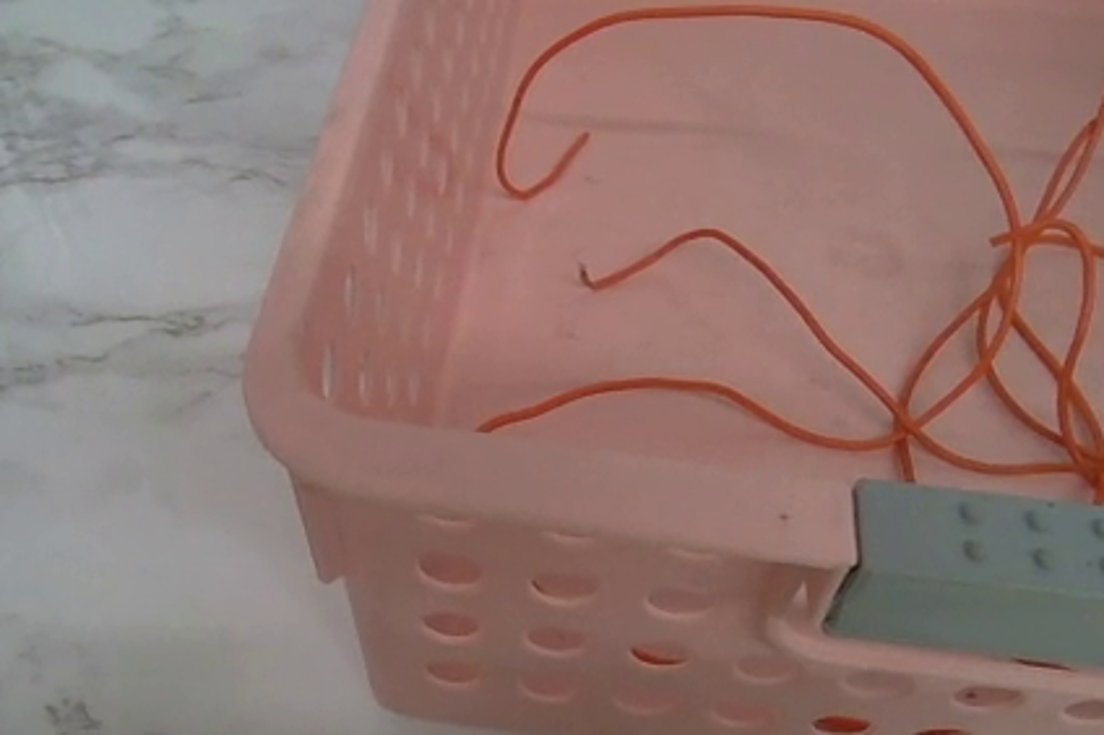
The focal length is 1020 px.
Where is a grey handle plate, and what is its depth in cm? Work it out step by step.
Position in the image: (1063, 579)
Endpoints: (1053, 663), (1070, 503)
Apparent size = √((1070 - 1053)² + (663 - 503)²) = 161 px
Real size ≈ 1.6 cm
Distance from the camera = focal length × real size / apparent size = 1020 × 1.6 / 161 = 10.1 cm
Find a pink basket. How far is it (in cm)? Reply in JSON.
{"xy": [529, 639], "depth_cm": 13.9}
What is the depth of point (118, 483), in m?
0.207
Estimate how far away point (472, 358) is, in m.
0.223
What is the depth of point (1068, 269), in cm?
23.9
